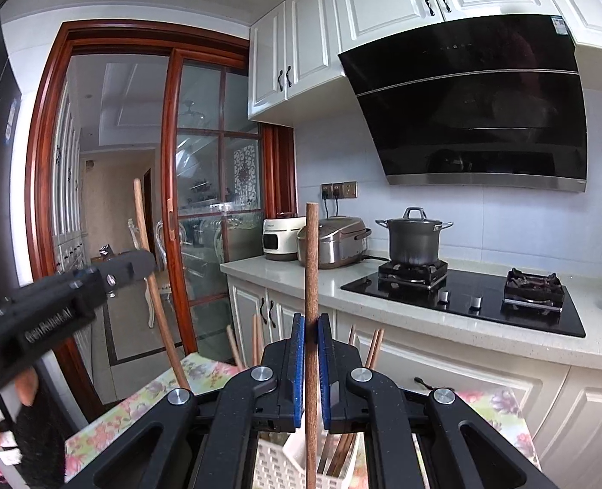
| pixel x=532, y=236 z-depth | 0.768 metres |
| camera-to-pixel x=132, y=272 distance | 0.142 metres |
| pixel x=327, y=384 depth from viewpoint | 0.075 metres |
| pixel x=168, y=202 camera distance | 1.273 metres |
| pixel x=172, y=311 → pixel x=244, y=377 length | 3.215 metres |
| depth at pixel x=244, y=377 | 0.075 metres |
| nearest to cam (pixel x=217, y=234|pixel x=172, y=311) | Pixel x=217, y=234 |
